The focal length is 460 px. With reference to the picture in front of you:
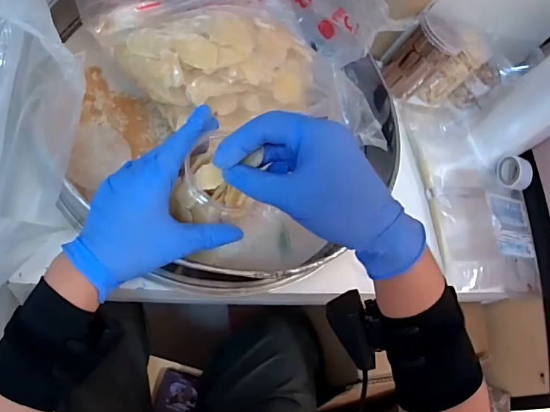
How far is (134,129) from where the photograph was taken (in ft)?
1.688

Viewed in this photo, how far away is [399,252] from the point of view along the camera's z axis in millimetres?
301

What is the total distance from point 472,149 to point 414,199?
0.583 feet

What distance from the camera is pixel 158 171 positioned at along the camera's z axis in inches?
13.35

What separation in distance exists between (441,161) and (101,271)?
0.549m

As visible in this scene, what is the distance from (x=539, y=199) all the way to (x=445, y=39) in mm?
346

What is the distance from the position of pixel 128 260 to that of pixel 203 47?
256mm

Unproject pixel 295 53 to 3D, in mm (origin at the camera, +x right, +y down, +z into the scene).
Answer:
(31, -184, 533)

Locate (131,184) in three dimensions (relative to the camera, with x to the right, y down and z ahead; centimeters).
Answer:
(-10.9, -1.7, 33.6)

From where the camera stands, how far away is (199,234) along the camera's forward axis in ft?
1.174

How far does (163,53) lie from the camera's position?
1.549 feet

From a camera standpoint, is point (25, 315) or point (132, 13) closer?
point (25, 315)

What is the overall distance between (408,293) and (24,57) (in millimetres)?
376

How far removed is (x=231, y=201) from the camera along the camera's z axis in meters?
0.392

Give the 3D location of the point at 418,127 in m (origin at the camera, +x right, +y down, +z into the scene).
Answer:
(0.234, -0.126, 0.706)

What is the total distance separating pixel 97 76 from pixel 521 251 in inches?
27.96

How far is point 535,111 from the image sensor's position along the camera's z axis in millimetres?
661

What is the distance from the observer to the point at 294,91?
54.0 centimetres

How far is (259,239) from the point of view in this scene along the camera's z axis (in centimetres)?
52.6
